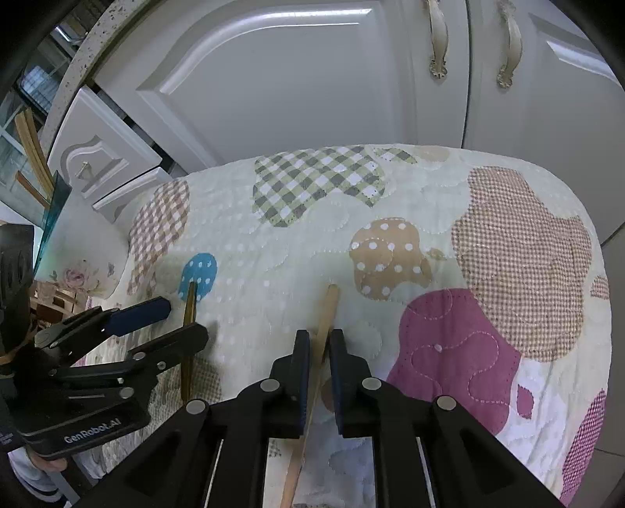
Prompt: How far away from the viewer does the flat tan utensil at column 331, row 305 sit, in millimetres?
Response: 132 mm

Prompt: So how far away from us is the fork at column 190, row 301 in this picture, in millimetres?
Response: 161 mm

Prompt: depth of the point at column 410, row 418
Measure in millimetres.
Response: 59 mm

